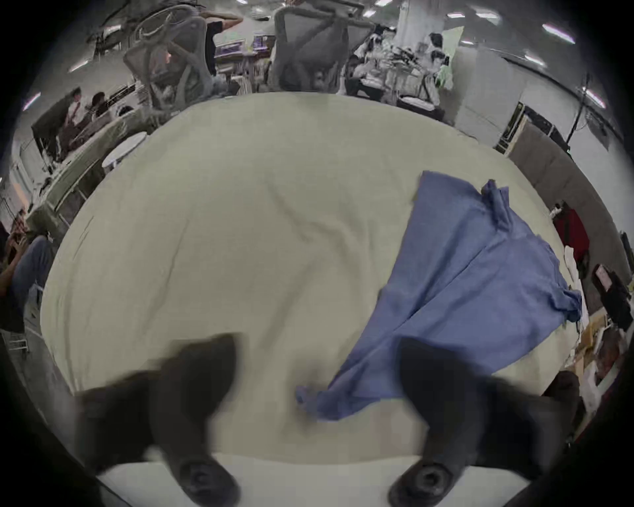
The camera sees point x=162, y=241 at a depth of 20.2 centimeters.
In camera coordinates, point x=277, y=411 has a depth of 12.0 centimeters.
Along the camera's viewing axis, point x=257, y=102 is 55.8 centimeters out.
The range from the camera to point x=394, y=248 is 22.1 centimeters.
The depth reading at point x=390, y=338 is 15.5 centimeters.
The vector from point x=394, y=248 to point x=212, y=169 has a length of 33.4 centimeters.
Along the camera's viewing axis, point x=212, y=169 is 29.2 centimeters out.
